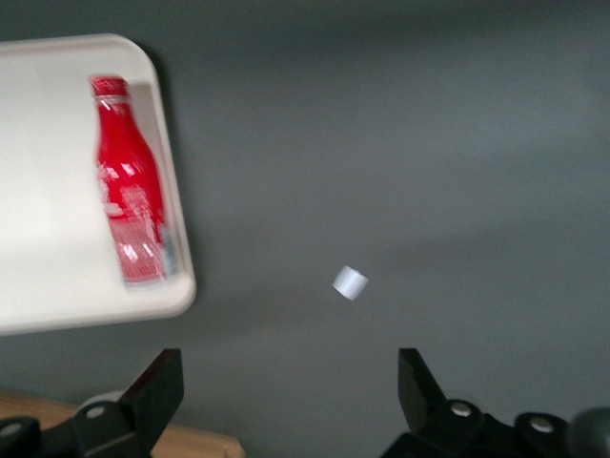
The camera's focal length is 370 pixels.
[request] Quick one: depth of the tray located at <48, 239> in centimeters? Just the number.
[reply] 36.9
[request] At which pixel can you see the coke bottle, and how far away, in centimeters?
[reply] <130, 191>, 32.2 cm
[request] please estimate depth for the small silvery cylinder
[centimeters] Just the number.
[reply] 39.8
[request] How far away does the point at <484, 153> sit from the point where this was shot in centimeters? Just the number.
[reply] 37.6
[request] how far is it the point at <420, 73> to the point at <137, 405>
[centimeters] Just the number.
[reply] 35.8
